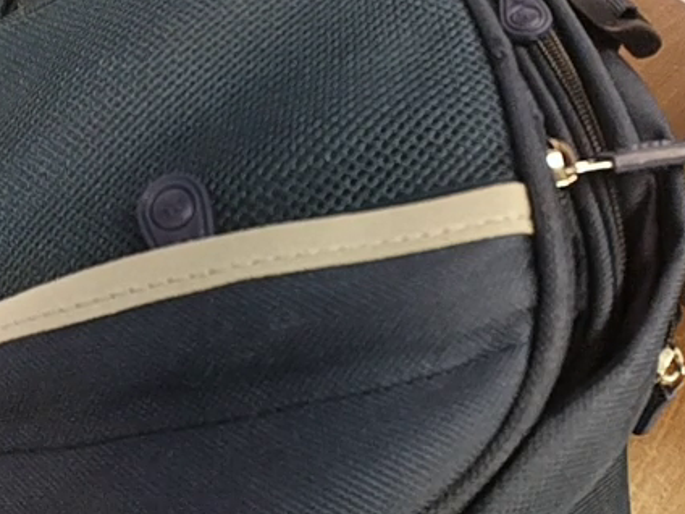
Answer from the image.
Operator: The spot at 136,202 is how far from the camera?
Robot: about 3.7 in
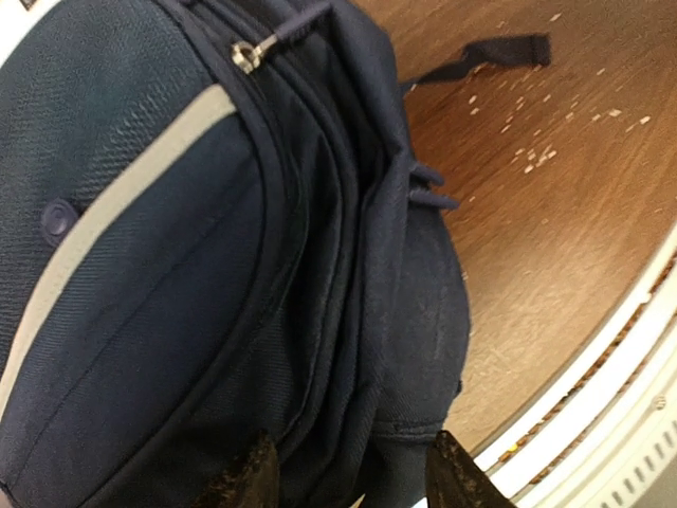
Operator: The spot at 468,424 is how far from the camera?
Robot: about 7.3 in
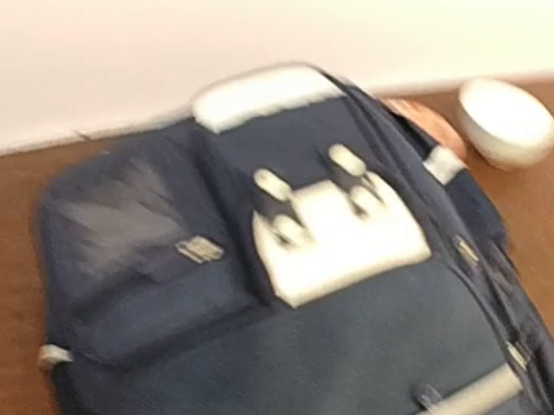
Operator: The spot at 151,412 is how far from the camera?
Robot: about 11.0 in
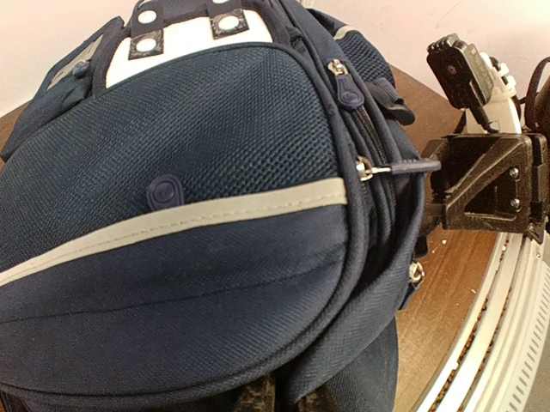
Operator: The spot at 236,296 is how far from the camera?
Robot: about 3.2 in
